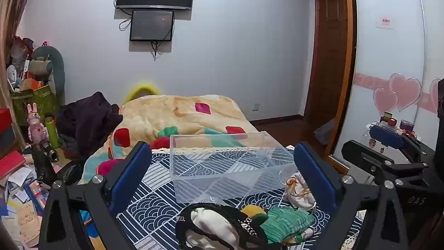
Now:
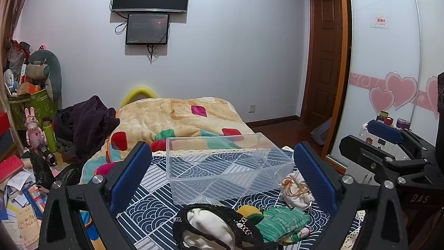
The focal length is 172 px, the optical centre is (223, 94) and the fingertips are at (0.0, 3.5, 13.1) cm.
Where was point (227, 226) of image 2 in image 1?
[231, 226]
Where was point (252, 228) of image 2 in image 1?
[256, 228]
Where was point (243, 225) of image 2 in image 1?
[247, 225]
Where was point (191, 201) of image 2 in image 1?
[194, 199]
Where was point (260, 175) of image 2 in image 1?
[264, 174]
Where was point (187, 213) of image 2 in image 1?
[191, 212]
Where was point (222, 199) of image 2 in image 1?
[226, 198]
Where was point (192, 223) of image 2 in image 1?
[195, 222]
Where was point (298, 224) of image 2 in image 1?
[302, 225]
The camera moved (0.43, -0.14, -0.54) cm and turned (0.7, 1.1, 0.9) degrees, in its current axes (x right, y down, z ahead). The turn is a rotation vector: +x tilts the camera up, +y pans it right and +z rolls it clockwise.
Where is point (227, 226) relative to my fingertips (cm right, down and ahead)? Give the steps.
In image 1: (231, 226)
Lens distortion: too large to triangulate
Depth by eye: about 17.8 cm
Right of the camera: about 0.5 cm
Down from the camera: about 17.5 cm
From the fingertips = (right, down, depth) - fingertips = (0.5, 17.5, 17.8) - (0.0, 3.5, 13.1) = (0.5, 14.0, 4.7) cm
Between the fingers? no
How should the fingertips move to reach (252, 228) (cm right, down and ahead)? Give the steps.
In image 1: (256, 228)
Lens distortion: too large to triangulate
Depth by eye: about 17.0 cm
Right of the camera: about 3.7 cm
Down from the camera: about 17.4 cm
From the fingertips = (right, down, depth) - fingertips = (3.7, 17.4, 17.0) - (0.0, 3.5, 13.1) = (3.7, 13.9, 3.9) cm
Between the fingers? no
